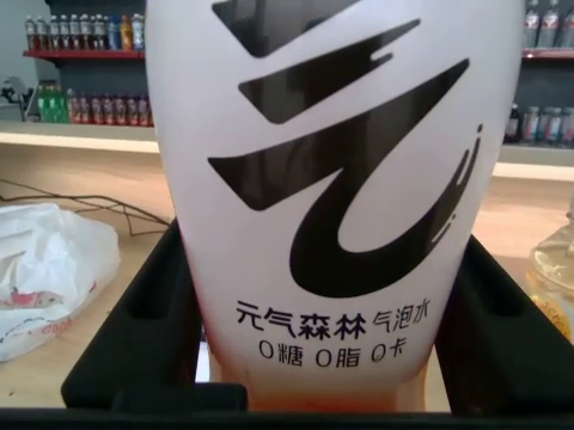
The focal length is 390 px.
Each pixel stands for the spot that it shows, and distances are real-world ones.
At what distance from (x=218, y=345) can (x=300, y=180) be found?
48 millimetres

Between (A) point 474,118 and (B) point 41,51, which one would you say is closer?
(A) point 474,118

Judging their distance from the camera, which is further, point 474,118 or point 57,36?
point 57,36

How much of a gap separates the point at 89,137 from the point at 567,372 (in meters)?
0.722

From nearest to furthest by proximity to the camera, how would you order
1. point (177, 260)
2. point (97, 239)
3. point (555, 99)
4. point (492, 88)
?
point (492, 88)
point (177, 260)
point (97, 239)
point (555, 99)

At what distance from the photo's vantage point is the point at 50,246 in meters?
0.431

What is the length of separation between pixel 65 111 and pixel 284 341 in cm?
248.9

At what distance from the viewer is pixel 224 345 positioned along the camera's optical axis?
0.086m

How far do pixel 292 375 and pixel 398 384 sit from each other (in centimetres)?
2.4

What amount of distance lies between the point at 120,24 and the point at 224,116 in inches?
94.61

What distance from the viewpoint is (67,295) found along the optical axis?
1.321ft

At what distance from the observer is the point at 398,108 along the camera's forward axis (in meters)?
0.056

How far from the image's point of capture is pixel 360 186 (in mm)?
61

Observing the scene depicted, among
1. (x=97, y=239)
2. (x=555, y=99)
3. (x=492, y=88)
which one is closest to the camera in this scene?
(x=492, y=88)

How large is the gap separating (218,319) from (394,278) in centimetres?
3.8

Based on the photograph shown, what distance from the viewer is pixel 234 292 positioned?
0.075 metres

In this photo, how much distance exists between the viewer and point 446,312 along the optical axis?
9.2 cm

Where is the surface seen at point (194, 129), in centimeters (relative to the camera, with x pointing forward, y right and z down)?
(6.2, -1.5, -1.4)

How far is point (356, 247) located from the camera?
0.066 m

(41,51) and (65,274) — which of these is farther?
(41,51)

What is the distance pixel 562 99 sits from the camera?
173.5 centimetres

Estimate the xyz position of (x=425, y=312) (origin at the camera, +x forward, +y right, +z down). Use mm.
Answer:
(78, 28, 20)

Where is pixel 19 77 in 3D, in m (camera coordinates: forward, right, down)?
(2.266, -1.568, -0.812)
